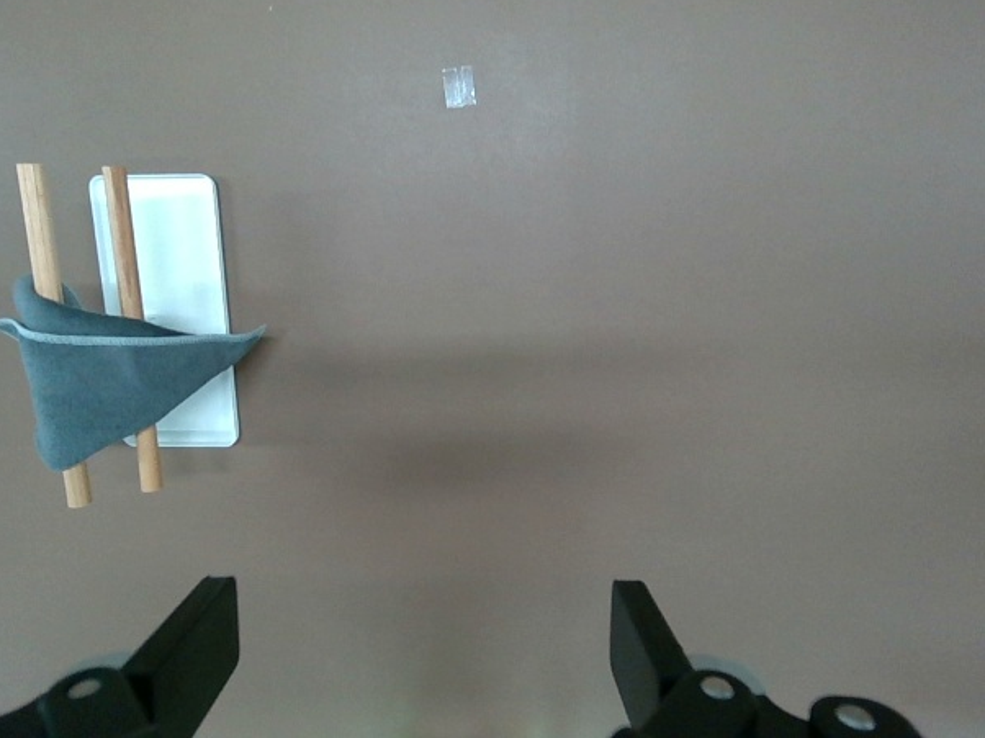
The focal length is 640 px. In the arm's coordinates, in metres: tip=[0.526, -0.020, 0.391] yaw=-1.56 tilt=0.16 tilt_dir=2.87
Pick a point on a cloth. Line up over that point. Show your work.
Cloth: pixel (100, 378)
Spot straight below the gripper: (474, 314)
Offset right in the picture ≈ -0.257 m
Offset up in the picture ≈ -0.017 m
Picture right, in the arm's axes = (cos(yaw), sin(yaw)) = (cos(-1.56), sin(-1.56)) = (0.011, -1.000)
Picture up, in the arm's axes = (-sin(yaw), cos(yaw)) = (1.000, 0.011)
Move = offset right · picture right + offset up · picture up = -0.257 · (0.011, -1.000) + (-0.017) · (1.000, 0.011) = (-0.020, 0.257) m
Target = tip + move = (0.526, -0.020) + (-0.020, 0.257) = (0.506, 0.237) m
Distance to move = √((-0.020)² + 0.257²) = 0.258 m
Lined up to begin with (within 0.02 m)? 0.258 ≥ 0.02, so no
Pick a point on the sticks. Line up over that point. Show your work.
Sticks: pixel (40, 223)
Spot straight below the gripper: (474, 314)
Offset right in the picture ≈ -0.281 m
Offset up in the picture ≈ 0.090 m
Picture right, in the arm's axes = (cos(yaw), sin(yaw)) = (cos(-1.56), sin(-1.56)) = (0.011, -1.000)
Picture up, in the arm's axes = (-sin(yaw), cos(yaw)) = (1.000, 0.011)
Move = offset right · picture right + offset up · picture up = -0.281 · (0.011, -1.000) + 0.090 · (1.000, 0.011) = (0.087, 0.282) m
Target = tip + move = (0.526, -0.020) + (0.087, 0.282) = (0.613, 0.262) m
Distance to move = √(0.087² + 0.282²) = 0.295 m
Lined up to begin with (within 0.02 m)? 0.295 ≥ 0.02, so no
